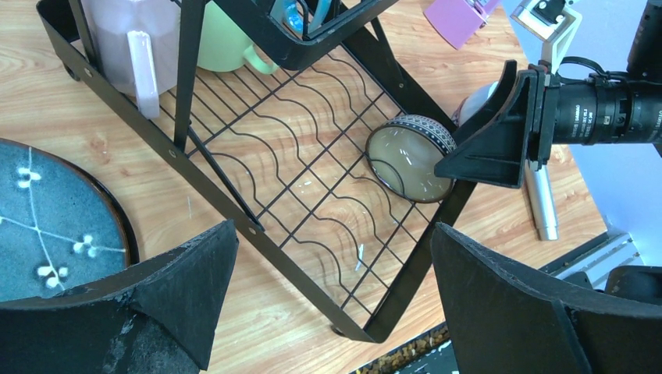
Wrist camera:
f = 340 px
Input: Which way does the speckled blue-grey plate at pixel column 67, row 239 need to move, left or right, to be horizontally centred in the photo?
Output: right
Input: With the speckled blue-grey plate at pixel column 67, row 239 as the goal, is the required motion of the dish rack at pixel column 261, row 135 to the left or to the right in the image?
Output: left
Input: If the robot moves its gripper to the left, does the gripper head away from the green mug at pixel column 226, row 43? True or false?
Output: false
